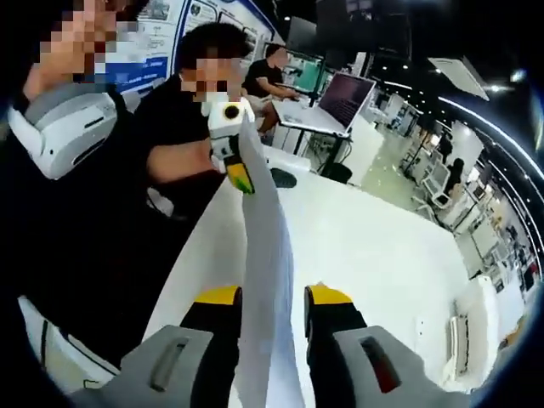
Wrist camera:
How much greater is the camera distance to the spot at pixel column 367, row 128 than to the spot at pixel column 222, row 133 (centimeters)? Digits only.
146.5
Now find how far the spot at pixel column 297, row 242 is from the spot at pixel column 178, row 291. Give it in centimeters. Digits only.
26.1
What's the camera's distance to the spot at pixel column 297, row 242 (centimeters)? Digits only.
38.4
